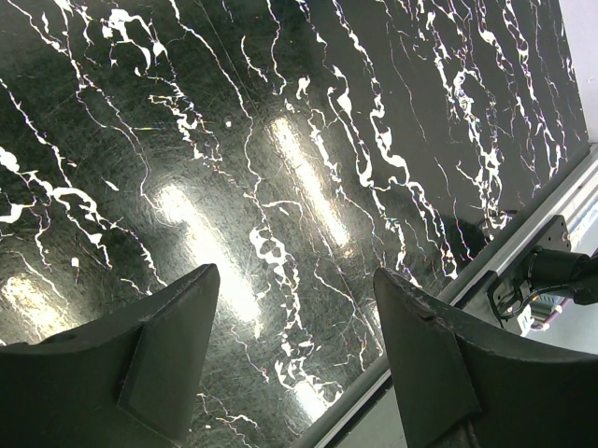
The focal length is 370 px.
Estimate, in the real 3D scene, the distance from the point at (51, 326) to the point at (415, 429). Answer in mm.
about 254 mm

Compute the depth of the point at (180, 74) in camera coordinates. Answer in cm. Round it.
about 28 cm

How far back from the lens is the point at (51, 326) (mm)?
about 249 mm

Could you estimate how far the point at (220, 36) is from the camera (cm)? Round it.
about 29 cm

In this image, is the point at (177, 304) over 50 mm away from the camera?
yes

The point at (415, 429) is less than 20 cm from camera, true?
yes

